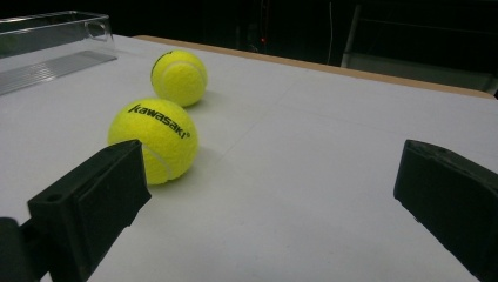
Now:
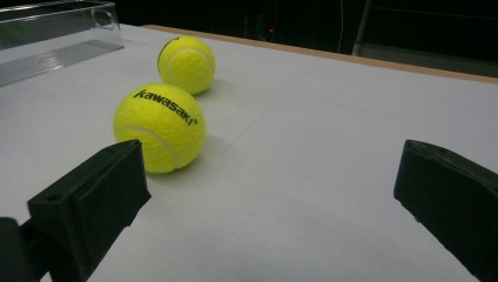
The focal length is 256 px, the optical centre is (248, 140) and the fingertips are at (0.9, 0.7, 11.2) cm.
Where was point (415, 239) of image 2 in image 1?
[406, 245]
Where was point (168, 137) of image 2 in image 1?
[162, 150]
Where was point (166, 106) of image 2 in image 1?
[159, 120]
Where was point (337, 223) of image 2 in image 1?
[328, 231]
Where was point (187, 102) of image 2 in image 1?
[180, 117]
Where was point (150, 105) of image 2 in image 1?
[145, 119]
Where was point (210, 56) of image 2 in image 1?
[202, 70]
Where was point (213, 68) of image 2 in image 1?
[205, 81]
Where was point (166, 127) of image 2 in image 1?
[159, 141]
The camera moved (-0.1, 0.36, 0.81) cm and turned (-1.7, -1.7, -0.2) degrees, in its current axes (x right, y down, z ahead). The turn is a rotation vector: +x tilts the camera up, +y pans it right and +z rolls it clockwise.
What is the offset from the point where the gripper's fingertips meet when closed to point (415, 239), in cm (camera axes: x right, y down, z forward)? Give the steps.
In image 1: (406, 245)
Lens distortion: small
Without the rotation = (406, 245) rotated by (1.7, 1.7, 0.2) degrees = (414, 239)
Disparity in x = 414 − 415 = -1 px, too small to triangulate
Estimated depth ≈ 15.7 cm
Right of the camera = (x − centre x) × depth ÷ focal length = (415 − 248) × 15.7 ÷ 256 = 10.2 cm
Down from the camera = (y − centre y) × depth ÷ focal length = (239 − 140) × 15.7 ÷ 256 = 6.1 cm
Offset = (right, down, depth) − fingertips = (10.2, 6.1, 15.7) − (0.9, 0.7, 11.2) = (9.3, 5.4, 4.5) cm
Between the fingers? no
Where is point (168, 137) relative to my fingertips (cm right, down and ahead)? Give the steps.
In image 1: (162, 150)
Lens distortion: small
Without the rotation = (162, 150) rotated by (1.7, 1.7, 0.2) degrees = (170, 142)
Disparity in y = 142 − 137 = 5 px, too small to triangulate
Estimated depth ≈ 16.7 cm
Right of the camera = (x − centre x) × depth ÷ focal length = (168 − 248) × 16.7 ÷ 256 = -5.2 cm
Down from the camera = (y − centre y) × depth ÷ focal length = (137 − 140) × 16.7 ÷ 256 = -0.2 cm
Offset = (right, down, depth) − fingertips = (-5.2, -0.2, 16.7) − (0.9, 0.7, 11.2) = (-6.1, -0.9, 5.5) cm
Between the fingers? no
